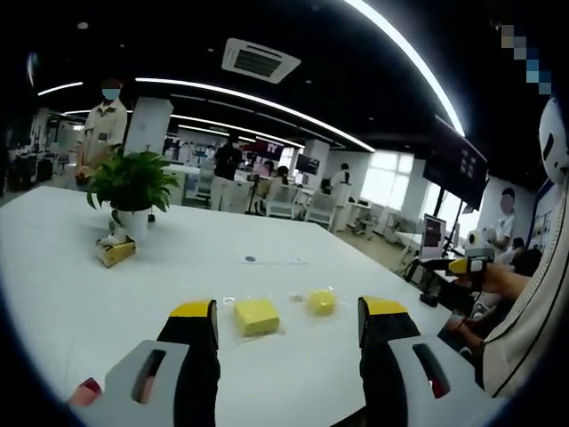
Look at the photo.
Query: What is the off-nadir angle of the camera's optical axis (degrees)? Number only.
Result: 77
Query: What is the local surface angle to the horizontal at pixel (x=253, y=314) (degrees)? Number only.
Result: 1
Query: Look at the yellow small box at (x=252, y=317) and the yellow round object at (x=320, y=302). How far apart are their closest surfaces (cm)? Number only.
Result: 13
